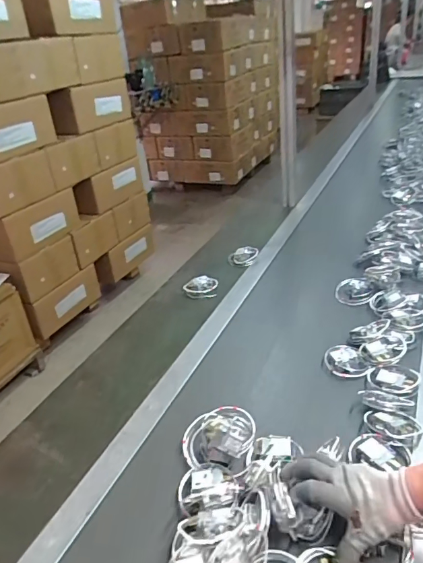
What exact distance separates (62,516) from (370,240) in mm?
1019

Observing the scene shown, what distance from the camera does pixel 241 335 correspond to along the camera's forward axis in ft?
3.069

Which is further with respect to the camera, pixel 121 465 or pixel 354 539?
pixel 121 465

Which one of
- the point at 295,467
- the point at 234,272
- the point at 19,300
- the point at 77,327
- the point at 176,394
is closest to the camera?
the point at 295,467

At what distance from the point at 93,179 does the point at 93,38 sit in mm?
766

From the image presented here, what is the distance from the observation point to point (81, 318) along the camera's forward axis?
93.38 inches

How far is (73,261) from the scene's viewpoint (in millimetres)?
2216

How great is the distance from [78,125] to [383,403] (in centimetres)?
212.3

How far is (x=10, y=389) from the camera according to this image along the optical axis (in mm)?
1915

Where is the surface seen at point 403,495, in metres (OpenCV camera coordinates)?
(0.214, 0.240, 0.496)

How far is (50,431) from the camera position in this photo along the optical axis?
734 millimetres

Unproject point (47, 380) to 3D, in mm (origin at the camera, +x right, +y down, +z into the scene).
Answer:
(-777, 470, 2068)

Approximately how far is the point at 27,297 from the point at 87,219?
58.8cm

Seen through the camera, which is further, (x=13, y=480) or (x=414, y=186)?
(x=414, y=186)

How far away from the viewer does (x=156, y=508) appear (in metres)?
0.604

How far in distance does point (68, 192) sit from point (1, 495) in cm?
174.5

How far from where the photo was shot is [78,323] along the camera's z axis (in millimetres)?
2346

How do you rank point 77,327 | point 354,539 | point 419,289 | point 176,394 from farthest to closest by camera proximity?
point 77,327 → point 419,289 → point 176,394 → point 354,539

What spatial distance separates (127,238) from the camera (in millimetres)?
2656

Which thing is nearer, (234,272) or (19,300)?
(234,272)

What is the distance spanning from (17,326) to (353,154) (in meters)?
1.673

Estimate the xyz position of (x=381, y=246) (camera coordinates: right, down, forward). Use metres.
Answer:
(0.431, -0.088, 1.132)

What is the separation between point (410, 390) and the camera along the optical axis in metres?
0.727
